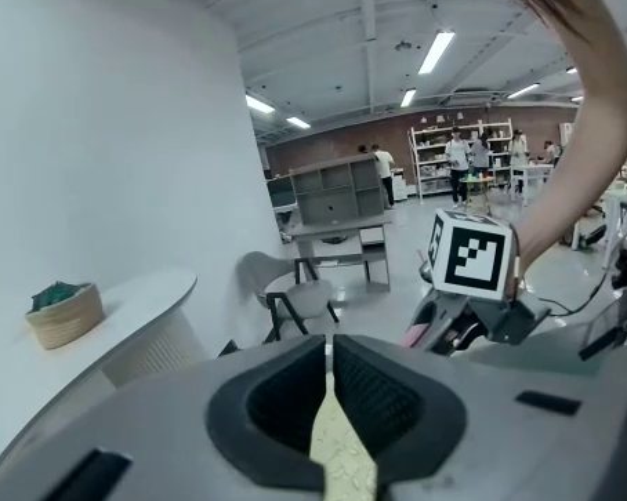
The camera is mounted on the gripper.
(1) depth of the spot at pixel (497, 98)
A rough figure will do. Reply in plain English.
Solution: Looking through the camera, the spot at pixel (497, 98) is about 11 feet away.
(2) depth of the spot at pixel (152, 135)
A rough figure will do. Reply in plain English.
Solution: Looking through the camera, the spot at pixel (152, 135) is about 3 feet away.
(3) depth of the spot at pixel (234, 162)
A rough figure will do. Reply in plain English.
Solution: Looking through the camera, the spot at pixel (234, 162) is about 5 feet away.
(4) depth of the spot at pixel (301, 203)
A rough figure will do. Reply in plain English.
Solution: Looking through the camera, the spot at pixel (301, 203) is about 7 feet away.
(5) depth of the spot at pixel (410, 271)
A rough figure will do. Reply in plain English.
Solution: Looking through the camera, the spot at pixel (410, 271) is about 7 feet away.
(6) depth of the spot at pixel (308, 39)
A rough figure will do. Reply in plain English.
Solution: Looking through the camera, the spot at pixel (308, 39) is about 6 feet away.
